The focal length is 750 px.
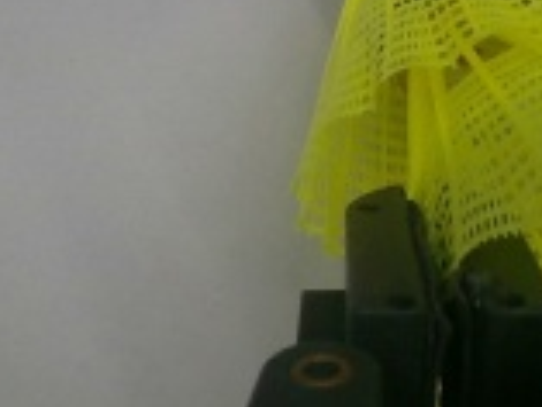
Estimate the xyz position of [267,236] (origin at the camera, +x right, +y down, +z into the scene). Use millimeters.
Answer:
(0, 6, 145)

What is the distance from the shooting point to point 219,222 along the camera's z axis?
0.478 feet

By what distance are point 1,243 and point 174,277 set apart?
0.106 feet

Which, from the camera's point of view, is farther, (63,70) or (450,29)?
(63,70)

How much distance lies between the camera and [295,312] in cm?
14.1

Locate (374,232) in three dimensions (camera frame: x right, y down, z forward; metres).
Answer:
(0.013, 0.004, 0.092)

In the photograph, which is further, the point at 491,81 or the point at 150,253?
the point at 150,253

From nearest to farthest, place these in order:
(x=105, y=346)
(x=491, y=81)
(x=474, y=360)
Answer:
(x=474, y=360) < (x=491, y=81) < (x=105, y=346)

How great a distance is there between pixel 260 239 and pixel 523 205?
2.17 inches

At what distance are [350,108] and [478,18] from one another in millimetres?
20

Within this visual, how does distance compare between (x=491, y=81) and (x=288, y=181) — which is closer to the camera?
(x=491, y=81)

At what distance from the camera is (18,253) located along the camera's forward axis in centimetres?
14.5

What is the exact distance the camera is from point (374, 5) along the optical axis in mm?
106

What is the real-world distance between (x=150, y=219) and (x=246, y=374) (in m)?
0.035

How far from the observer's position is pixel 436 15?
96 millimetres

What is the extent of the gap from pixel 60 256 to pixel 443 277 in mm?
82

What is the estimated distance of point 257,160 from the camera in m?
0.149

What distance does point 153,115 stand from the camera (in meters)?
0.152

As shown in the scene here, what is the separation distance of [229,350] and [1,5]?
0.084 meters

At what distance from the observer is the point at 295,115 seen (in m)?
0.152

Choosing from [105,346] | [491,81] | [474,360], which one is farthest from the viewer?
[105,346]

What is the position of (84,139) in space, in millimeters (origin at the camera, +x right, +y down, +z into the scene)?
(-36, -12, 151)

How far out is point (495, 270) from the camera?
3.28 inches
